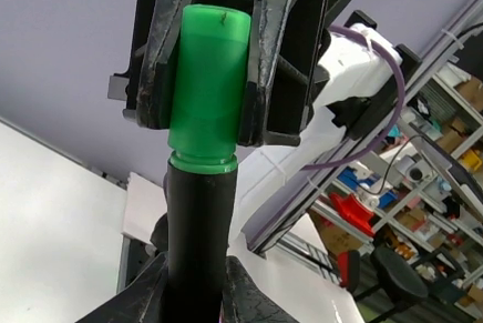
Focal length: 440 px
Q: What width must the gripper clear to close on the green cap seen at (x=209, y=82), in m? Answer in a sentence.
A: The width of the green cap seen at (x=209, y=82) is 0.014 meters.
